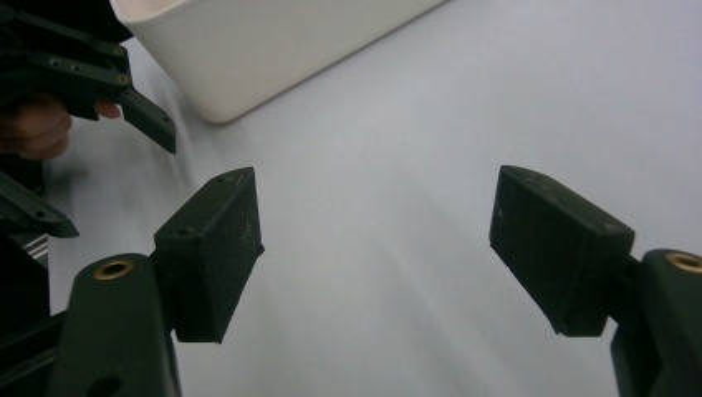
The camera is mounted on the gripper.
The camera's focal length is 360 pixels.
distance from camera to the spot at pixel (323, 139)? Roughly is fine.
I'd say 0.25 m.
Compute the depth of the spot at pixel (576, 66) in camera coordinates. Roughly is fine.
Somewhere near 0.24 m.
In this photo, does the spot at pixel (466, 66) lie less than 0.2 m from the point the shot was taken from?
no
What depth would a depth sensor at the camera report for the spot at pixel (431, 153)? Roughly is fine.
About 0.23 m from the camera.
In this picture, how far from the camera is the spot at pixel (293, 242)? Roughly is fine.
0.21 m from the camera.
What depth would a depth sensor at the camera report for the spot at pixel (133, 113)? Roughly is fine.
Close to 0.22 m.
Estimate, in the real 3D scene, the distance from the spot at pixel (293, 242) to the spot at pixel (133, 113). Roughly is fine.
Roughly 0.12 m.
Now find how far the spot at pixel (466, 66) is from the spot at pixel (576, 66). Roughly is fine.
0.07 m
